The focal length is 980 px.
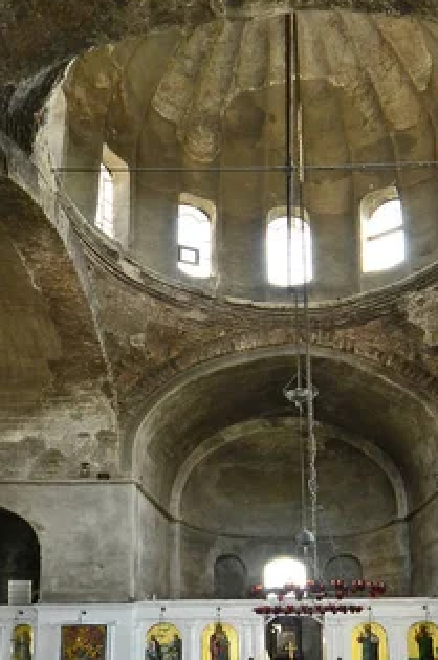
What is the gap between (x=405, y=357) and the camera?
62.9 ft

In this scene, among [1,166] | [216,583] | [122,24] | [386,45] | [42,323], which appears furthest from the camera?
[216,583]

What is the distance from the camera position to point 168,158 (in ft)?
70.0

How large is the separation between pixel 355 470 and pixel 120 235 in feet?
33.8

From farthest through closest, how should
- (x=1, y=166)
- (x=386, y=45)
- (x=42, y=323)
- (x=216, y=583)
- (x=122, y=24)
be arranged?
1. (x=216, y=583)
2. (x=386, y=45)
3. (x=42, y=323)
4. (x=1, y=166)
5. (x=122, y=24)

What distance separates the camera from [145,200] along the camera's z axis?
20.8 m

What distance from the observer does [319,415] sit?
78.2 ft

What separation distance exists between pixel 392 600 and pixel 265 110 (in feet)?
35.8

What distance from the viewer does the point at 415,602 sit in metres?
18.7

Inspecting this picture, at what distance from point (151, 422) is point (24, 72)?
461 inches

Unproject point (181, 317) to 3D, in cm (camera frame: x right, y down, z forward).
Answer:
(-73, -25, 1931)

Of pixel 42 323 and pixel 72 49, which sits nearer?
pixel 72 49

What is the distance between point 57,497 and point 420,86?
1136cm

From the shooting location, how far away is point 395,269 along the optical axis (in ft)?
67.1

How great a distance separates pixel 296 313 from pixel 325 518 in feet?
29.1

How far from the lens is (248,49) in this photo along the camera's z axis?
849 inches

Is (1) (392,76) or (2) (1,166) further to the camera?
(1) (392,76)

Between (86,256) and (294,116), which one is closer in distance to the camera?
(86,256)

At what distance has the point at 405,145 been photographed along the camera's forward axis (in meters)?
21.2

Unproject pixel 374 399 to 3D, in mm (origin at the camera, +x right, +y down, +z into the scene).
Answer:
(3318, 1477, 20823)

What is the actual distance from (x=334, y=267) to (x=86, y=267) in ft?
20.5

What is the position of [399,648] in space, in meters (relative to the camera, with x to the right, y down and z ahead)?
(3.46, 6.11, 18.81)

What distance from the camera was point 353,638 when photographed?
62.9 ft
